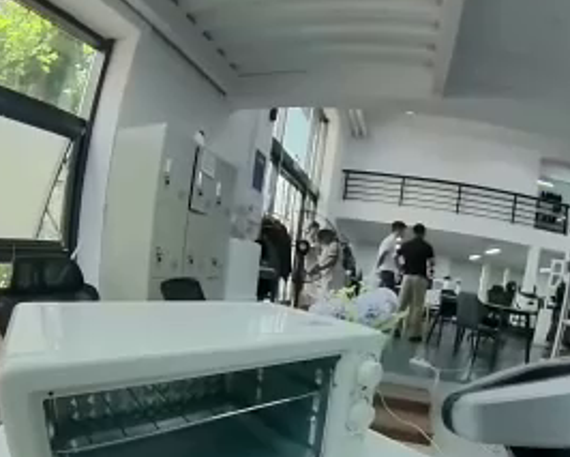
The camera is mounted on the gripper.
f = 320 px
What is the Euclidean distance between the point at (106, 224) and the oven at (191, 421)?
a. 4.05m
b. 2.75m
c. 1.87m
c.
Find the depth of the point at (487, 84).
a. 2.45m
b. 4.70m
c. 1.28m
a.
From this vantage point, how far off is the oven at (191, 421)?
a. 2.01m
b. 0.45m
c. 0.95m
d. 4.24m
b.
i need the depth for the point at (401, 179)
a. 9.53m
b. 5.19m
b.
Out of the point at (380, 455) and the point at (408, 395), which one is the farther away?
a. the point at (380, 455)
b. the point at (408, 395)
b.
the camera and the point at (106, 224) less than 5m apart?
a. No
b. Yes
b.
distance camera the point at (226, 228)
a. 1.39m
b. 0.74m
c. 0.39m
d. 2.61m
d.
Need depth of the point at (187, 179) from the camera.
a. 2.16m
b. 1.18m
a.
